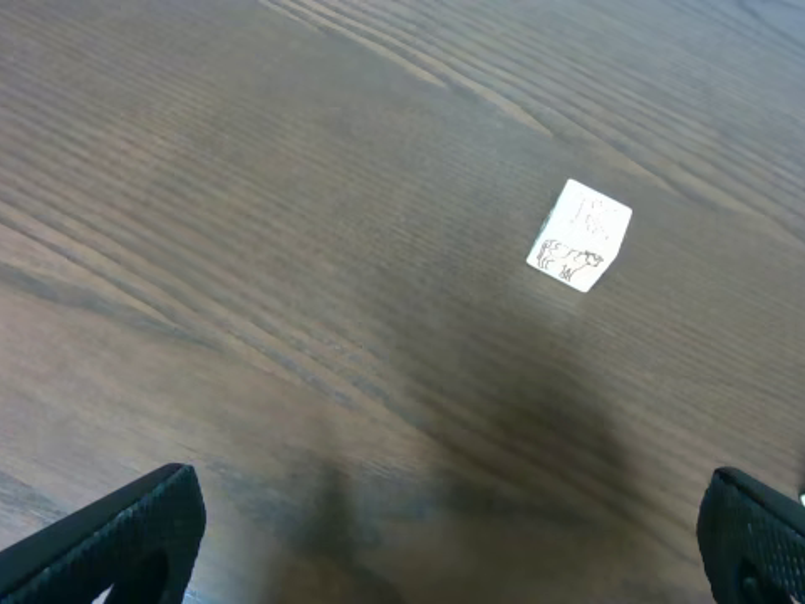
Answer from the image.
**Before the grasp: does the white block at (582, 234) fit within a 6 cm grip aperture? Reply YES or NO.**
YES

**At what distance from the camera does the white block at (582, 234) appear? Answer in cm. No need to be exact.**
about 22 cm

